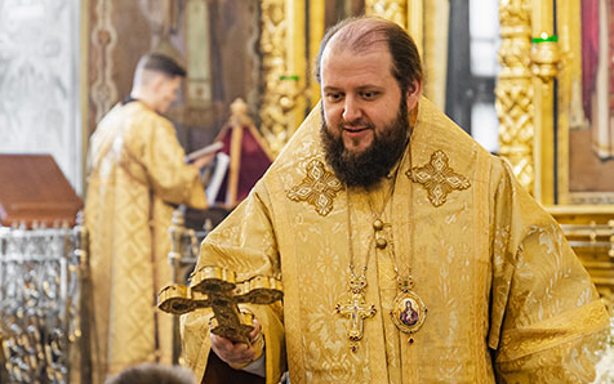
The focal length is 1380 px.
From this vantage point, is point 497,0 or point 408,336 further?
point 497,0

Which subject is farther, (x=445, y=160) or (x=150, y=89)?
(x=150, y=89)

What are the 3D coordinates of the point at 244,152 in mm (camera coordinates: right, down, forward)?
(-420, -265, 9305)

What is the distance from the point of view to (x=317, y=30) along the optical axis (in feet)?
32.9

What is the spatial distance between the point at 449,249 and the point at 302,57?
6.88 meters

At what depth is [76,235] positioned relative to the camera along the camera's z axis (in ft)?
28.6

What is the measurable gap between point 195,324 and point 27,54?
28.3 feet

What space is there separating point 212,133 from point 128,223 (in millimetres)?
2374

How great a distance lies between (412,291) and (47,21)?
845 cm

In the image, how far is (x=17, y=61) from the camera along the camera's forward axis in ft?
38.3

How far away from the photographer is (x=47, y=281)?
893 centimetres

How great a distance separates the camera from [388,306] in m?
3.31

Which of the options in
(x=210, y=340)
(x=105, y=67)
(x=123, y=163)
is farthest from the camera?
(x=105, y=67)

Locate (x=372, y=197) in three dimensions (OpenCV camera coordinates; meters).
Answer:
(0.16, 0.01, 3.42)

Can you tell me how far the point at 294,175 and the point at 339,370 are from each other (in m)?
0.51

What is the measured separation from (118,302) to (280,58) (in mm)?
2456

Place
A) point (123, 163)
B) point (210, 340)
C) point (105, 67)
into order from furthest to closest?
point (105, 67) > point (123, 163) > point (210, 340)

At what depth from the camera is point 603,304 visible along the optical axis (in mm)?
3285

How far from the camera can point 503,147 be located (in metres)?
8.36

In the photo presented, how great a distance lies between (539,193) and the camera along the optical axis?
825 centimetres

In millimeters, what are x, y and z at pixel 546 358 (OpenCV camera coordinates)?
(551, 384, 3176)

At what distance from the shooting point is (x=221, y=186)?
929cm

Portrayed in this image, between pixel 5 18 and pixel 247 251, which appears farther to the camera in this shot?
pixel 5 18
